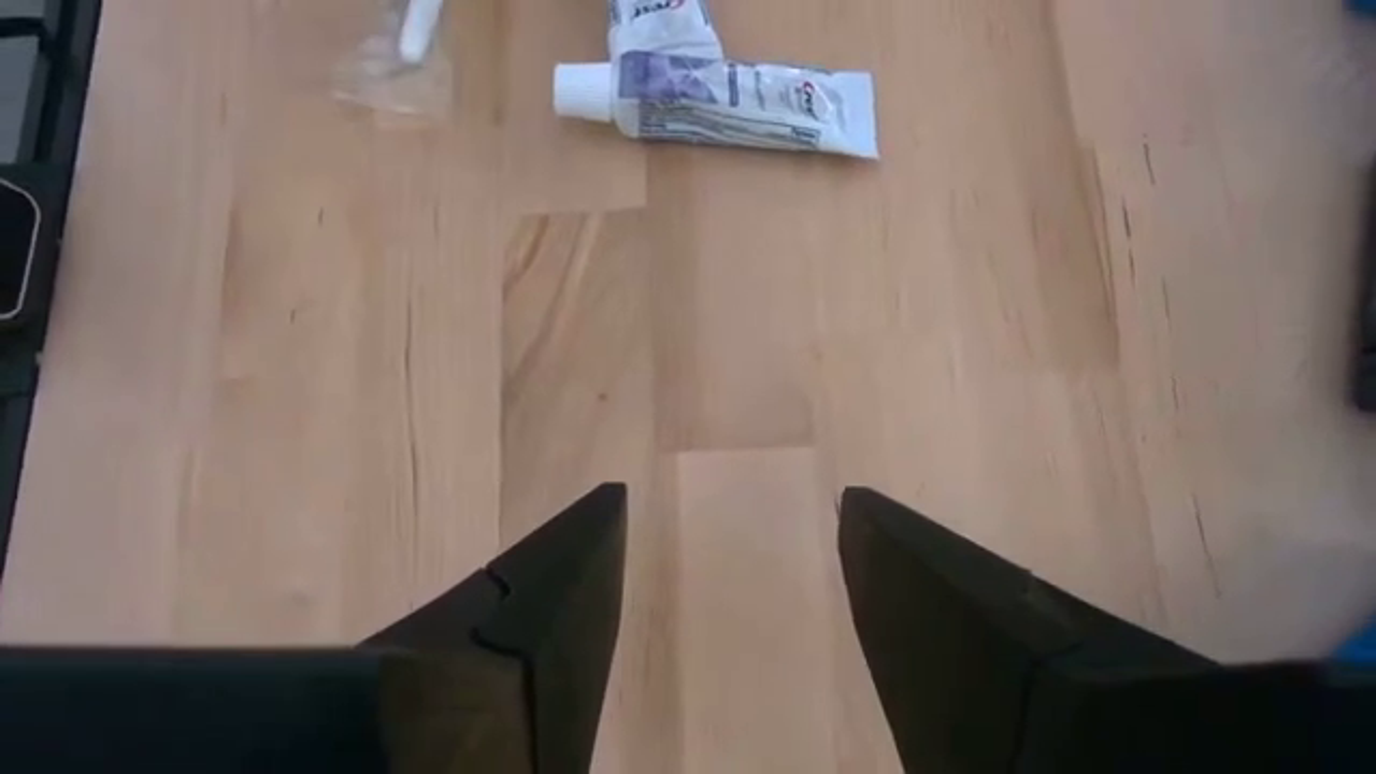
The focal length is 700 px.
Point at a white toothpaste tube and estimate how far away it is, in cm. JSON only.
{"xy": [676, 97], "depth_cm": 20.8}
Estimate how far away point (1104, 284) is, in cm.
21.0
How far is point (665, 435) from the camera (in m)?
0.205
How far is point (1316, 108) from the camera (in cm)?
22.0
